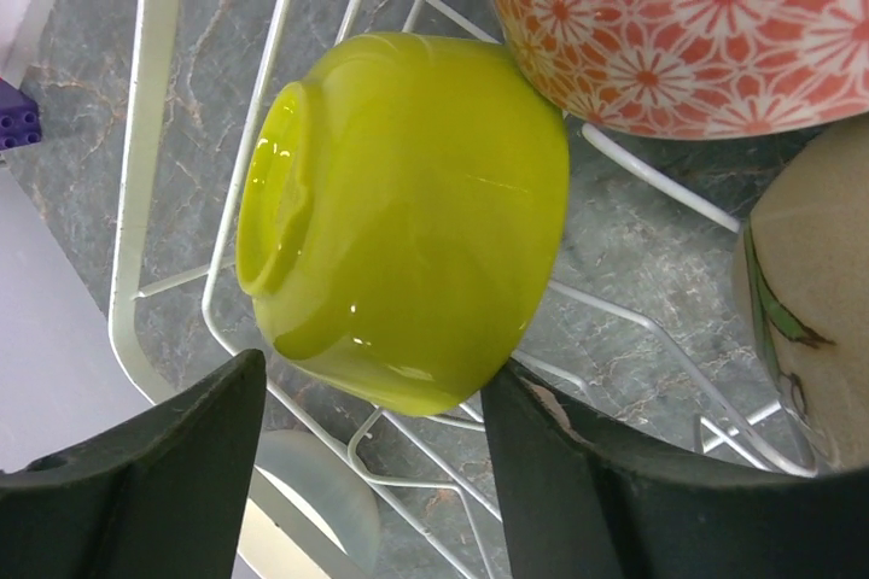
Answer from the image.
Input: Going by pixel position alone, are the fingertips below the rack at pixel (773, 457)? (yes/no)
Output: No.
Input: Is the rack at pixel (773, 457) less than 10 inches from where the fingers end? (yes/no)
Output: yes
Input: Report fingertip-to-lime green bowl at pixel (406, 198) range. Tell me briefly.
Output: Around 2.4 inches, I'd say.
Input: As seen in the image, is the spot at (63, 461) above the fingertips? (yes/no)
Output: No.
